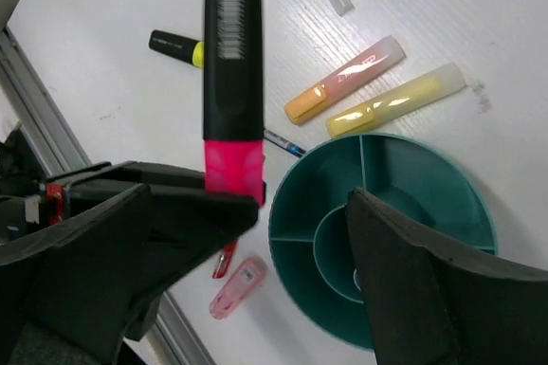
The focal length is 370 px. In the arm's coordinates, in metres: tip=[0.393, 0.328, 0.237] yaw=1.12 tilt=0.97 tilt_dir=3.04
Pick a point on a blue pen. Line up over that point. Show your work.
Blue pen: pixel (274, 138)
Where the gripper would land: (351, 172)
Offset right in the picture ≈ -0.083 m
Offset up in the picture ≈ 0.030 m
Picture right, in the arm's axes = (cos(yaw), sin(yaw)) = (cos(1.12), sin(1.12)) = (0.436, 0.900)
Picture up, in the arm's axes = (-sin(yaw), cos(yaw)) = (-0.900, 0.436)
Move = offset right × picture right + offset up × picture up = -0.083 × (0.436, 0.900) + 0.030 × (-0.900, 0.436) = (-0.063, -0.062) m
Target = tip + move = (0.393, 0.328) + (-0.063, -0.062) = (0.330, 0.266) m
Distance to move = √((-0.063)² + (-0.062)²) = 0.088 m
Lined up to begin with (within 0.02 m)? 0.088 ≥ 0.02, so no
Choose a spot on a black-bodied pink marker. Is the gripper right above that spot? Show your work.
Black-bodied pink marker: pixel (233, 106)
Where the gripper would land: (351, 172)
Offset right in the picture ≈ -0.008 m
Offset up in the picture ≈ 0.036 m
Picture right, in the arm's axes = (cos(yaw), sin(yaw)) = (cos(1.12), sin(1.12)) = (0.436, 0.900)
Picture up, in the arm's axes = (-sin(yaw), cos(yaw)) = (-0.900, 0.436)
Move = offset right × picture right + offset up × picture up = -0.008 × (0.436, 0.900) + 0.036 × (-0.900, 0.436) = (-0.036, 0.008) m
Target = tip + move = (0.393, 0.328) + (-0.036, 0.008) = (0.357, 0.336) m
Distance to move = √((-0.036)² + 0.008²) = 0.037 m
Lined up (within 0.02 m)? 0.037 ≥ 0.02, so no
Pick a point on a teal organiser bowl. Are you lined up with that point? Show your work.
Teal organiser bowl: pixel (400, 170)
Where the gripper would land: (351, 172)
Offset right in the picture ≈ 0.038 m
Offset up in the picture ≈ 0.003 m
Picture right, in the arm's axes = (cos(yaw), sin(yaw)) = (cos(1.12), sin(1.12)) = (0.436, 0.900)
Picture up, in the arm's axes = (-sin(yaw), cos(yaw)) = (-0.900, 0.436)
Move = offset right × picture right + offset up × picture up = 0.038 × (0.436, 0.900) + 0.003 × (-0.900, 0.436) = (0.014, 0.036) m
Target = tip + move = (0.393, 0.328) + (0.014, 0.036) = (0.407, 0.364) m
Distance to move = √(0.014² + 0.036²) = 0.039 m
Lined up (within 0.02 m)? 0.039 ≥ 0.02, so no
